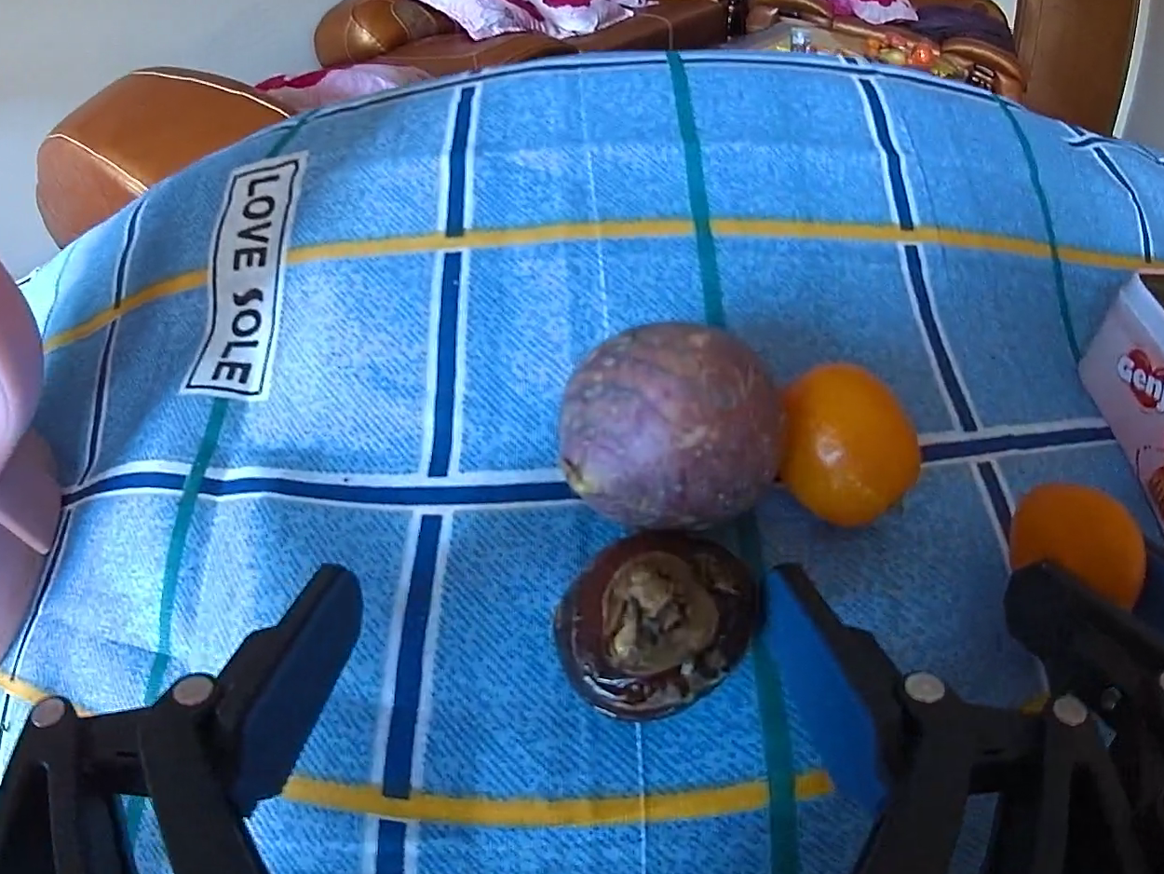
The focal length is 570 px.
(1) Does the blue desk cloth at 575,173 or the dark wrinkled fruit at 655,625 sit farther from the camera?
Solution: the blue desk cloth
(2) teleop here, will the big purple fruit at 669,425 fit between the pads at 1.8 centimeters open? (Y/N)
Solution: N
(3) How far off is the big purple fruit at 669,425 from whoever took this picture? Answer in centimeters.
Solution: 9.9 centimeters
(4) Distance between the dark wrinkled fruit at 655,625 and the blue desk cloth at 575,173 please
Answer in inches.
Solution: 5.5 inches
